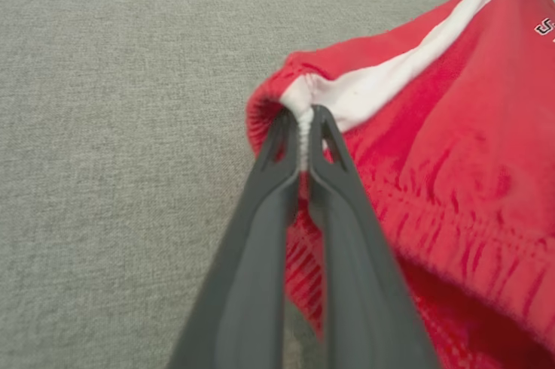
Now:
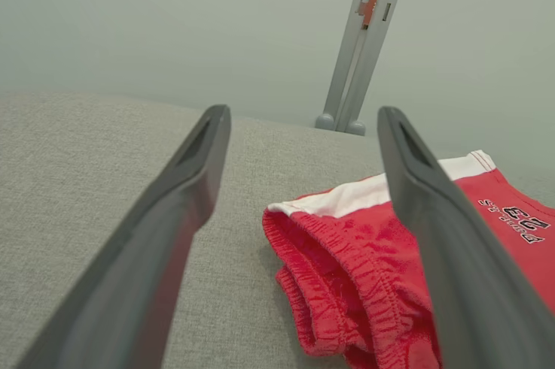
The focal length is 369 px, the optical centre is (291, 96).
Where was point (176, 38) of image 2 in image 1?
out of view
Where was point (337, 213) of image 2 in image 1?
[353, 112]
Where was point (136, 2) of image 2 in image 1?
out of view
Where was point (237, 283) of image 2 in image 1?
[190, 296]
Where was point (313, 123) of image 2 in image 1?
out of view
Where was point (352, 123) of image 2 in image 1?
out of view
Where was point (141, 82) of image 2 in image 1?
out of view
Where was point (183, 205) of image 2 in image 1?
on the gripper
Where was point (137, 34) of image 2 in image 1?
out of view
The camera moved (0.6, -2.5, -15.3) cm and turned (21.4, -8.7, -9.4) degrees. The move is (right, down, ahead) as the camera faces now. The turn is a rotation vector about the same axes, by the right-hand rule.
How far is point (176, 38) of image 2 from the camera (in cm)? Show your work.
In image 1: out of view, so can't triangulate
Estimated depth: about 72.7 cm
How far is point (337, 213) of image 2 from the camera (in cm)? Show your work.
In image 1: (353, 112)
Lens distortion: small
With the camera's turn undone = (353, 112) rotated by (-21.4, 8.7, 9.4) degrees = (406, 280)
Parallax in x = 406 - 337 = 69 px
Pixels from centre = 406 - 291 = 115 px
Depth = (focal length * move right - pixels from centre * move ahead) / parallax = (369 * 0.6 - 115 * (-15.3)) / 69 = (221.4 - (-1759.5)) / 69 = 1980.9 / 69 = 28.7 cm
